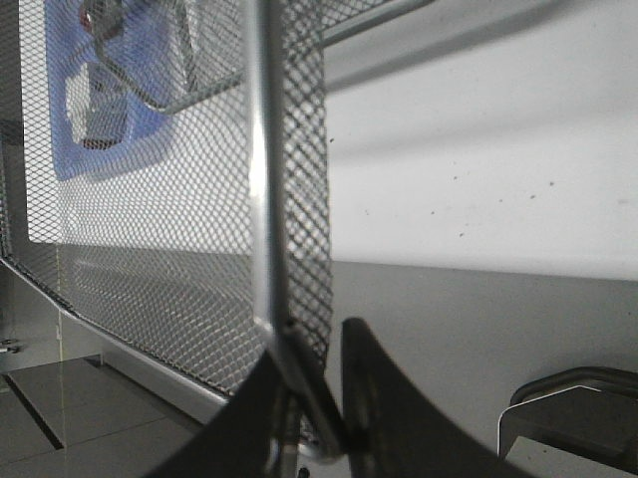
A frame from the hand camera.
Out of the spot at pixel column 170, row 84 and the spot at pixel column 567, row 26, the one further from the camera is the spot at pixel column 170, row 84.
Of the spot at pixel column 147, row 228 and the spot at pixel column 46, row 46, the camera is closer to the spot at pixel column 147, row 228.
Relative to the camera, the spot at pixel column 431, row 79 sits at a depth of 8.3 inches.
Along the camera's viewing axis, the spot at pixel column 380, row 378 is 3.3 inches out.
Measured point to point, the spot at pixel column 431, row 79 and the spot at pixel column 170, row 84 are 4.8 inches apart.
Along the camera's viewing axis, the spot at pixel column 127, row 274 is 9.8 inches out.
